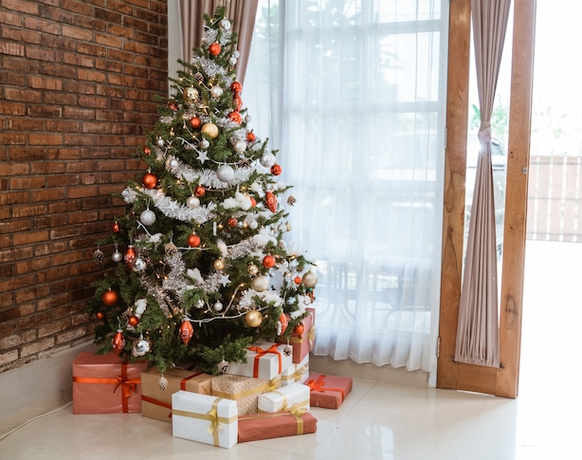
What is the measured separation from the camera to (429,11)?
3.21 meters

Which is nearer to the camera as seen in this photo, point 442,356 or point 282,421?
point 282,421

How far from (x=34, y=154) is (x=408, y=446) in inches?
86.4

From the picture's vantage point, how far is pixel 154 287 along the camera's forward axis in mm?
2891

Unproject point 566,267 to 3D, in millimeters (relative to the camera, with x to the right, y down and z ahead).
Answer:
(2048, 282, 4604)

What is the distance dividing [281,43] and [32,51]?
131 centimetres

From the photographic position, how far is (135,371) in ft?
9.91

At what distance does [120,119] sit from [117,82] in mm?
203

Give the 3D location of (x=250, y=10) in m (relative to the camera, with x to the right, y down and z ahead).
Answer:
(-0.23, -1.23, 3.46)

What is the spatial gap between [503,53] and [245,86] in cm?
141

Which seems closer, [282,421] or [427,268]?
[282,421]

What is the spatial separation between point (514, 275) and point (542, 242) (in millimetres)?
1679

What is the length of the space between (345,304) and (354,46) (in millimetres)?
1429

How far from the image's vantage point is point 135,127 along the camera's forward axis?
3599 millimetres

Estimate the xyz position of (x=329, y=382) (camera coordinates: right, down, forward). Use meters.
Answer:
(0.21, 0.82, 3.31)

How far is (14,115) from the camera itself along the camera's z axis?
2860 mm

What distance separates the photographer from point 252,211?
116 inches

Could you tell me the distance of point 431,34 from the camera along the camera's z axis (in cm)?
322

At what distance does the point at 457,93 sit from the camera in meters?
3.23

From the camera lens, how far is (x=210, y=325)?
3.05m
